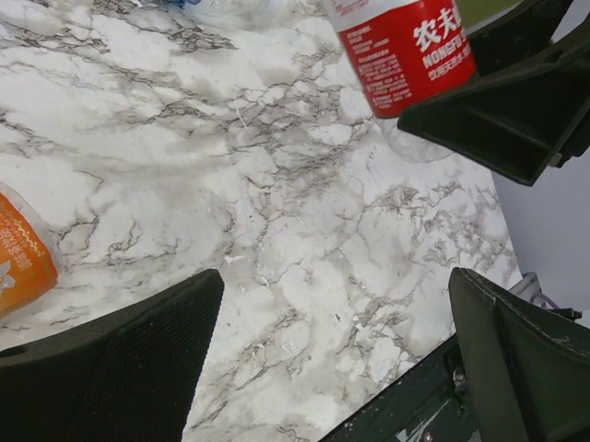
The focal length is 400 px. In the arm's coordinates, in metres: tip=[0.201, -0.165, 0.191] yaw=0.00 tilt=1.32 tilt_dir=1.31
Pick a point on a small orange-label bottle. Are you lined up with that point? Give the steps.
Small orange-label bottle: at (9, 260)
Going straight down, the gripper lands at: (143, 316)
Error right in the image ≈ -0.084 m
Error up in the image ≈ 0.013 m
Image right, in the arm's axes = (cos(yaw), sin(yaw)) = (cos(0.00), sin(0.00)) = (1.000, 0.000)
Image up, in the arm's axes = (-sin(yaw), cos(yaw)) = (0.000, 1.000)
Move = error right × image right + error up × image up = -0.084 × (1.000, 0.000) + 0.013 × (0.000, 1.000) = (-0.084, 0.013) m
Goal = tip + move = (0.201, -0.165) + (-0.084, 0.013) = (0.117, -0.152) m
Distance to move = √((-0.084)² + 0.013²) = 0.085 m
Lined up (within 0.02 m)? 0.085 ≥ 0.02, so no
